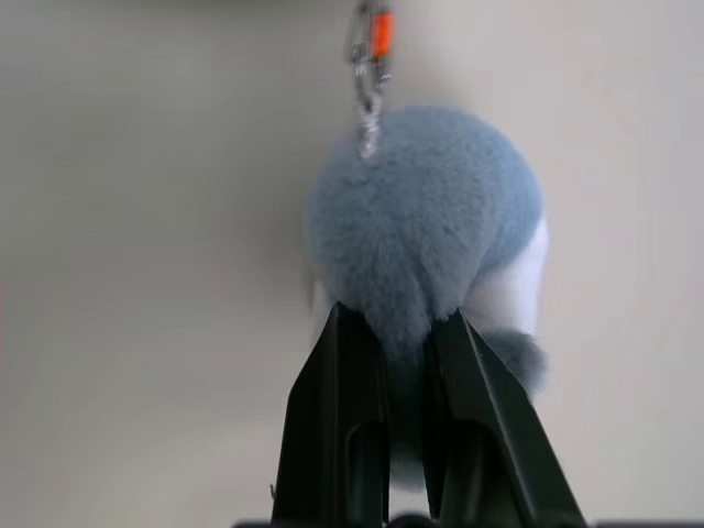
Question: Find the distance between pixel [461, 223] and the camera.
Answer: Approx. 76 mm

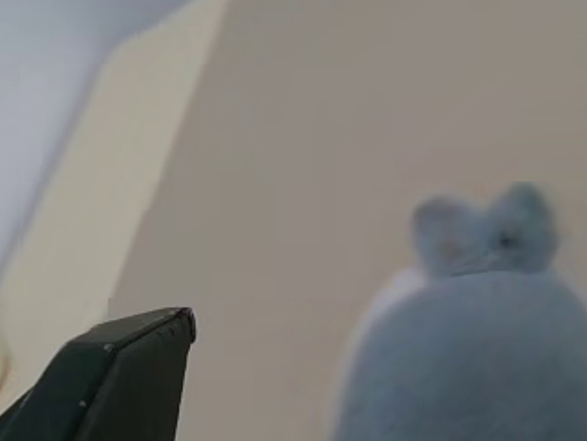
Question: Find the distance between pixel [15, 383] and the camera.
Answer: Approx. 530 mm

